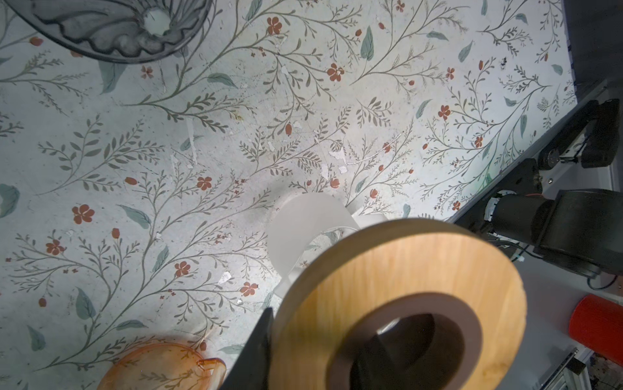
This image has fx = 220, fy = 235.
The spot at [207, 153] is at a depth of 22.0 cm.
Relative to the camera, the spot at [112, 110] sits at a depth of 19.3 cm.
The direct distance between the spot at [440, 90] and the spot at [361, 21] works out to 13.3 cm.
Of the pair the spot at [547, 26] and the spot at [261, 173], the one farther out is the spot at [547, 26].
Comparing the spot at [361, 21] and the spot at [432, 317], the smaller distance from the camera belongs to the spot at [432, 317].
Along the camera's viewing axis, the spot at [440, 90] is 28.9 cm out.
